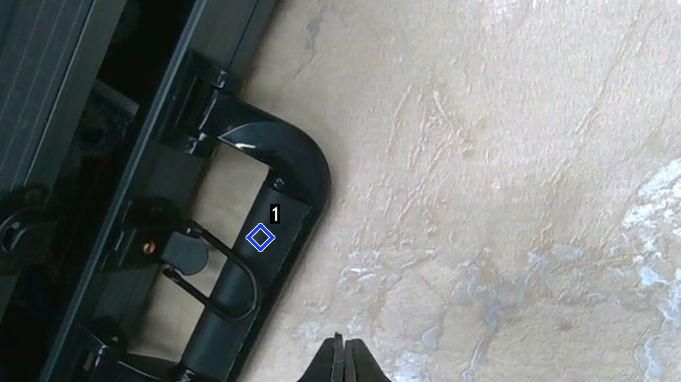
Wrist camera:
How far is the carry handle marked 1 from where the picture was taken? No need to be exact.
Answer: 21 centimeters.
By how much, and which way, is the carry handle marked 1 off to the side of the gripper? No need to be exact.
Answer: Left 3 centimeters.
